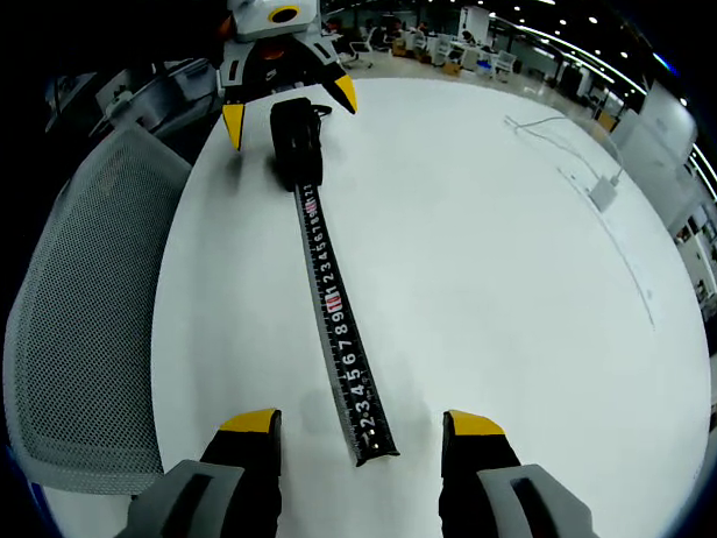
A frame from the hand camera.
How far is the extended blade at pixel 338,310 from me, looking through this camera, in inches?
I'd estimate 6.3 in.
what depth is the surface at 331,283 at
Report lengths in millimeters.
The camera is 172 mm from the surface at 331,283.
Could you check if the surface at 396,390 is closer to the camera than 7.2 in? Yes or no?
Yes
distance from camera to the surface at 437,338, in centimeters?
The depth is 15.7 cm.
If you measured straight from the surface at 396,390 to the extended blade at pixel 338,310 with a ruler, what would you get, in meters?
Roughly 0.064 m.
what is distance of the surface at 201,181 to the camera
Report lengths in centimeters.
The camera is 26.8 cm from the surface at 201,181.
